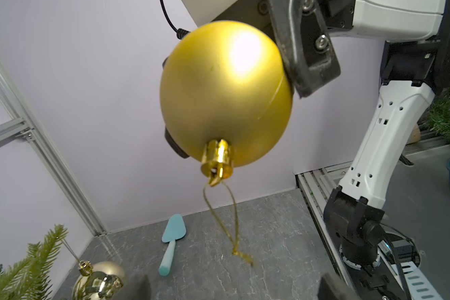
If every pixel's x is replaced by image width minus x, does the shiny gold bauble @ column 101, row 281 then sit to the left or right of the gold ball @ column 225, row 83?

Right.

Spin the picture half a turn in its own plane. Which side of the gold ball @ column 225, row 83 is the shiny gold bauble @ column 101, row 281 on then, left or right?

Right.

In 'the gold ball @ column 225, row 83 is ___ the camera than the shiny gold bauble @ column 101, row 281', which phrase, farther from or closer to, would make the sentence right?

Closer to.

